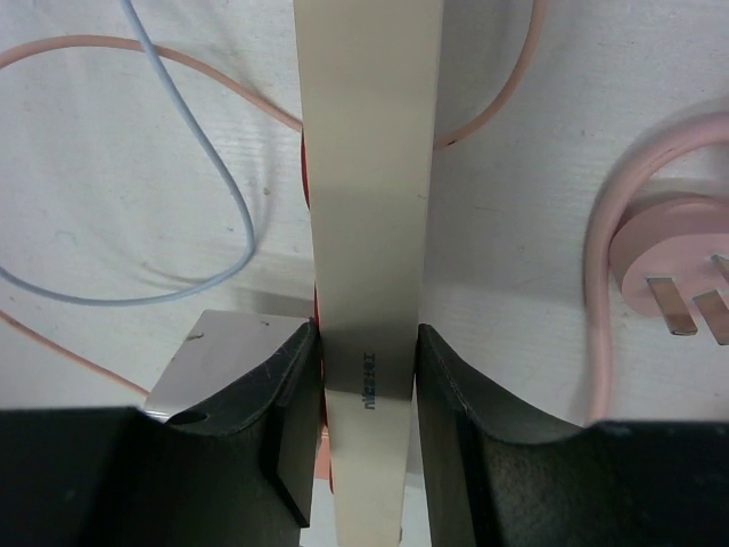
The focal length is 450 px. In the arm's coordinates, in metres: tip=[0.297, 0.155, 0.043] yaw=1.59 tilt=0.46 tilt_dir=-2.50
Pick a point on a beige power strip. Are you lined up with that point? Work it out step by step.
Beige power strip: pixel (368, 51)
Where the gripper would land: (369, 334)
Offset right in the image ~ 0.006 m
Offset up in the image ~ 0.085 m
Image right, in the arm's axes = (cos(yaw), sin(yaw)) = (cos(1.59), sin(1.59)) = (-0.019, 1.000)
Image up, in the arm's axes = (-sin(yaw), cos(yaw)) = (-1.000, -0.019)
Move = offset right * image right + offset up * image up = 0.006 * (-0.019, 1.000) + 0.085 * (-1.000, -0.019) = (-0.085, 0.004) m
Goal = tip + move = (0.297, 0.155) + (-0.085, 0.004) = (0.212, 0.159) m
Distance to move = sqrt((-0.085)**2 + 0.004**2) = 0.085 m
Lined up (within 0.02 m)? 0.085 >= 0.02, so no
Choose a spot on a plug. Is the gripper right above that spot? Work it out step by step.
Plug: pixel (669, 264)
Where the gripper would land: (369, 334)
Offset right in the image ~ 0.085 m
Offset up in the image ~ 0.031 m
Image right, in the arm's axes = (cos(yaw), sin(yaw)) = (cos(1.59), sin(1.59)) = (-0.019, 1.000)
Image up, in the arm's axes = (-sin(yaw), cos(yaw)) = (-1.000, -0.019)
Move = offset right * image right + offset up * image up = 0.085 * (-0.019, 1.000) + 0.031 * (-1.000, -0.019) = (-0.033, 0.084) m
Goal = tip + move = (0.297, 0.155) + (-0.033, 0.084) = (0.264, 0.239) m
Distance to move = sqrt((-0.033)**2 + 0.084**2) = 0.090 m
Lined up (within 0.02 m)? 0.090 >= 0.02, so no
